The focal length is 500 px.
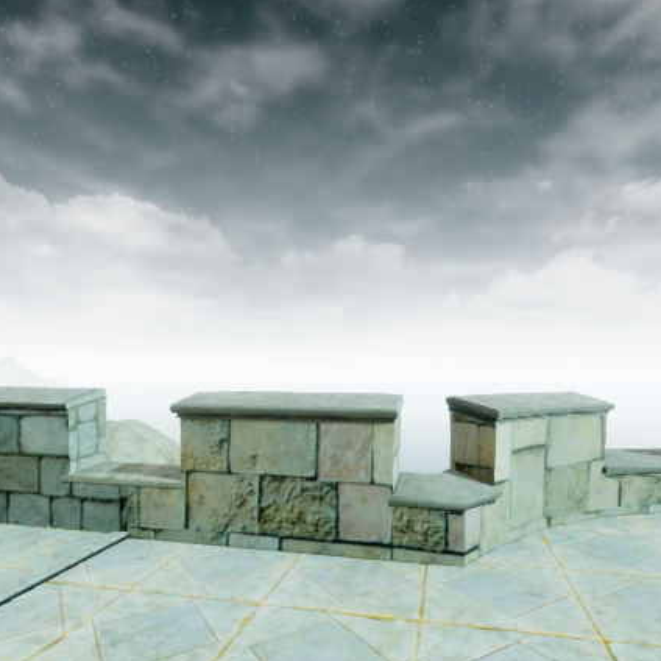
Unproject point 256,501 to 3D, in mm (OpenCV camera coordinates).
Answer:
(-745, 1780, 4913)

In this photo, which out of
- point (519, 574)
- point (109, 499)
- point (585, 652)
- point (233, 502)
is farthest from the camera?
point (109, 499)

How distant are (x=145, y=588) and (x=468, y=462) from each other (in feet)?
10.9

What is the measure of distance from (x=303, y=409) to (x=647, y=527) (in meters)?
4.33

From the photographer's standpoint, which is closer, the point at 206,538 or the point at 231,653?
the point at 231,653

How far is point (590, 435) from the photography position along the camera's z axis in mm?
5905

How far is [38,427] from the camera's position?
556 cm

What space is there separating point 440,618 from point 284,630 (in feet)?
3.77

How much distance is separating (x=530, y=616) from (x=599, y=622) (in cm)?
48

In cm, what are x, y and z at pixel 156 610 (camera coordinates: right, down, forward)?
(-132, 216, 360)

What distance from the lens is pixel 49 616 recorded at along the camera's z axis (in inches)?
139

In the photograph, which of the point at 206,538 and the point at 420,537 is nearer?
the point at 420,537

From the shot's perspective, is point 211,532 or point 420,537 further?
point 211,532

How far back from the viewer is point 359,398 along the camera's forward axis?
200 inches

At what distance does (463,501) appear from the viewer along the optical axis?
4.41m

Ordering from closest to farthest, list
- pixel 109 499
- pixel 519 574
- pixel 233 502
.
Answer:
pixel 519 574 → pixel 233 502 → pixel 109 499

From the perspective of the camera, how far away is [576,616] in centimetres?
346

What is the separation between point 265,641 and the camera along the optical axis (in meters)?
3.15

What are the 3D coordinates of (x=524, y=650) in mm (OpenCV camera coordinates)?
(1274, 2121, 3015)

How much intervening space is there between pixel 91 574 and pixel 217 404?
1.88m

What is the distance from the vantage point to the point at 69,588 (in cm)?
399

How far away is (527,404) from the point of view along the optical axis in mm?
5452

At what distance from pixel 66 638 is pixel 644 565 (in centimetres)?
492
